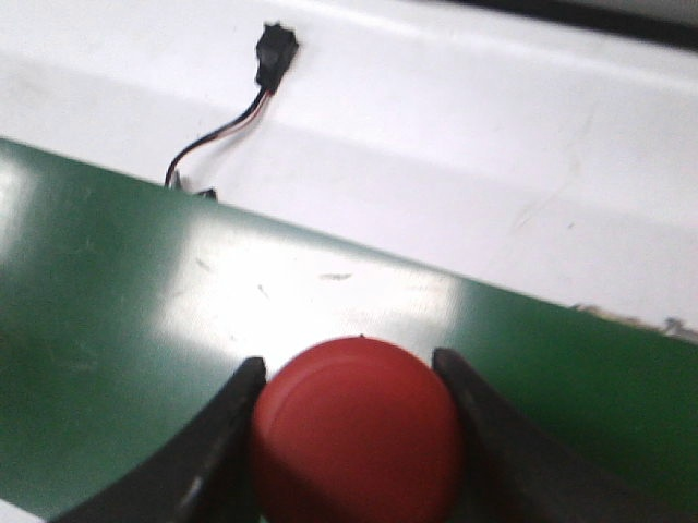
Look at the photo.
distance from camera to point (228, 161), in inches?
Approx. 13.0 inches
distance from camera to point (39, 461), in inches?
Approx. 9.0 inches
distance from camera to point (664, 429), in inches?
Approx. 7.8 inches
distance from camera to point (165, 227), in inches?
Approx. 9.7 inches
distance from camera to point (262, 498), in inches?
Approx. 3.3 inches
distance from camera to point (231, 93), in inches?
Approx. 13.6 inches
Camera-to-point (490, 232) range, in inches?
Approx. 11.6 inches
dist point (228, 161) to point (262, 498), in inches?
Approx. 10.6 inches
